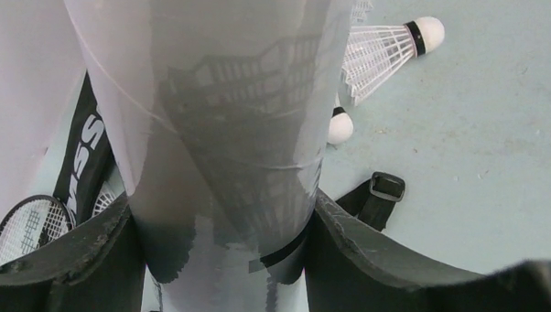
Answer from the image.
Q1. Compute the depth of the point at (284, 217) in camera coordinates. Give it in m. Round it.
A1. I'd say 0.10 m.

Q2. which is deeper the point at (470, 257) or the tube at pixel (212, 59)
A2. I'd go with the point at (470, 257).

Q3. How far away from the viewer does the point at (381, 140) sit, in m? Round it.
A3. 0.31 m, roughly.

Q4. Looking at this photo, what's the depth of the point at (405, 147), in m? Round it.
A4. That's 0.29 m.

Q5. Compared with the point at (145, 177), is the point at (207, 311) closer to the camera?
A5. No.

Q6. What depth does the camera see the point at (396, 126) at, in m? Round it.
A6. Roughly 0.30 m from the viewpoint.

